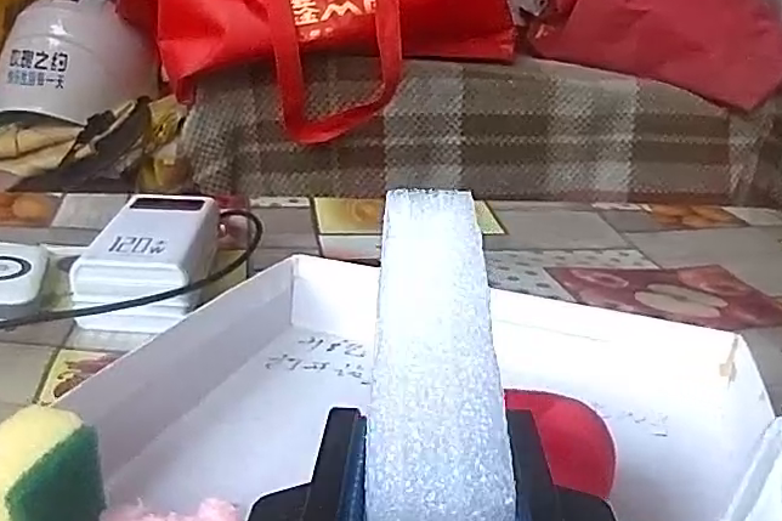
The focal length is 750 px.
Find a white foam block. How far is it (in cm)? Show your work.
Location: (436, 423)
Edges: (368, 434), (506, 435)
Span in the image = sqrt((506 - 368)^2 + (435 - 434)^2) = 138 px
Real span ≈ 2.0 cm
Depth = focal length * real span / span in the image = 750 * 2.0 / 138 = 10.9 cm
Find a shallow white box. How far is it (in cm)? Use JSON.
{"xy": [630, 332], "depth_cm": 36.3}
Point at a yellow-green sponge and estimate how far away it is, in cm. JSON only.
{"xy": [29, 514], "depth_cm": 16.5}
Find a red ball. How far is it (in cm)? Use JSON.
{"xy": [564, 429], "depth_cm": 24.5}
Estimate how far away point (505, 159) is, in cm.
80.9
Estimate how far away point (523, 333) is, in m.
0.377
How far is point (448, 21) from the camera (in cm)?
75.8
